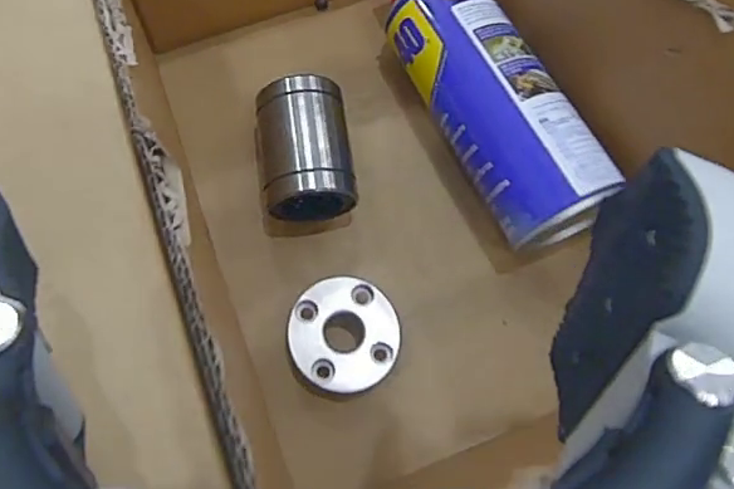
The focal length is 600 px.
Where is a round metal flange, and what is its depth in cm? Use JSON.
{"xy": [342, 321], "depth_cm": 32.1}
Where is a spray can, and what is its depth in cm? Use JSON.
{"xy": [527, 151], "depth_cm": 28.8}
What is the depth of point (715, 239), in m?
0.07
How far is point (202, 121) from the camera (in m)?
0.38
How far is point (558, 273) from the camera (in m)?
0.33
